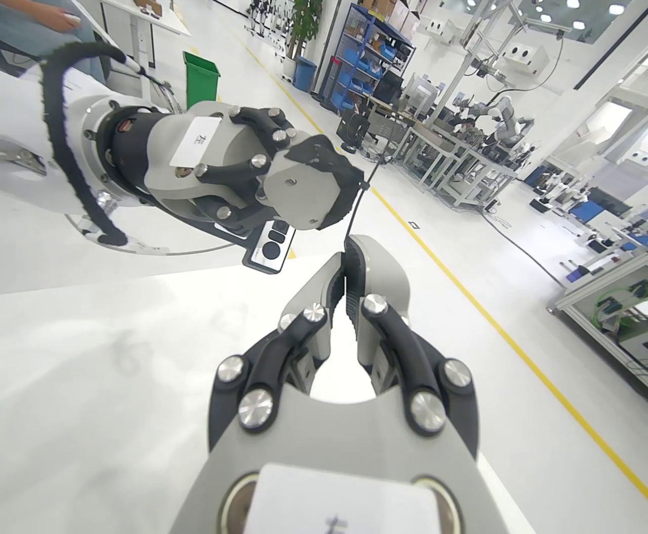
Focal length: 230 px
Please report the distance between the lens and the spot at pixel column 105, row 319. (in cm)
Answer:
approximately 29.8cm
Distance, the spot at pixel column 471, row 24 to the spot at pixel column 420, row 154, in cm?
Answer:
approximately 172.6cm
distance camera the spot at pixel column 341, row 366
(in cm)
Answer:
approximately 39.3cm
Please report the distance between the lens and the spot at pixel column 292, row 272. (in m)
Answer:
approximately 0.498m
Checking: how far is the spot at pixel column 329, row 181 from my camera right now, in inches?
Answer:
approximately 4.6in
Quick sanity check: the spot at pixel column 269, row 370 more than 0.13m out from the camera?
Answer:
no
